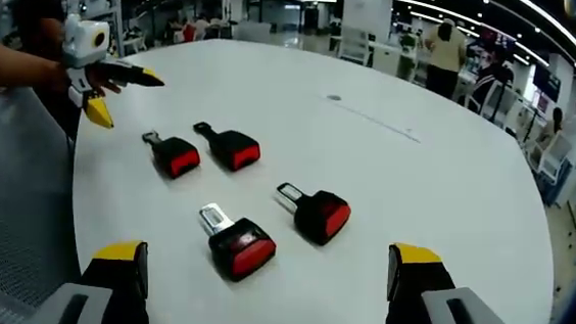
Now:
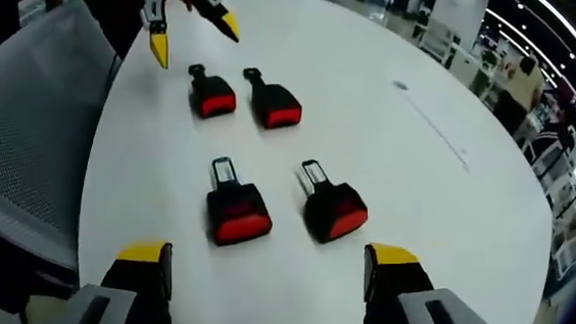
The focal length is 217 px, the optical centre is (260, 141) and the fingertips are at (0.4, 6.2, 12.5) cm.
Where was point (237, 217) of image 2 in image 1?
[244, 249]
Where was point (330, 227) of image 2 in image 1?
[324, 230]
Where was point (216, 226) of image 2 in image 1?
[228, 264]
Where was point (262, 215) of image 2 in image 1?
[265, 239]
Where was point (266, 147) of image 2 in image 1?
[239, 186]
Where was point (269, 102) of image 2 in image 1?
[228, 147]
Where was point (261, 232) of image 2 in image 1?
[270, 255]
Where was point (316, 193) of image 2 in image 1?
[299, 208]
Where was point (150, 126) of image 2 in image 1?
[126, 198]
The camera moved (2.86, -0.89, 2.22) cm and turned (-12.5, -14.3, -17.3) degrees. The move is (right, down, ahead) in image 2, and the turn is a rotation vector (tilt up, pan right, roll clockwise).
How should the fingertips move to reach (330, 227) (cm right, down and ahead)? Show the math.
Match in image 1: (324, 230)
Lens distortion: too large to triangulate
Depth by eye: about 17.1 cm
Right of the camera: about 6.1 cm
Down from the camera: about 7.5 cm
From the fingertips = (right, down, depth) - fingertips = (6.1, 7.5, 17.1) - (0.4, 6.2, 12.5) = (5.7, 1.3, 4.6) cm
Is that point where the fingertips would close? no
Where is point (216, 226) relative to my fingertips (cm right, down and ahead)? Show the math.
Match in image 1: (228, 264)
Lens distortion: too large to triangulate
Depth by eye: about 16.5 cm
Right of the camera: about -3.6 cm
Down from the camera: about 6.9 cm
From the fingertips = (right, down, depth) - fingertips = (-3.6, 6.9, 16.5) - (0.4, 6.2, 12.5) = (-4.0, 0.7, 4.0) cm
Is that point where the fingertips would close? no
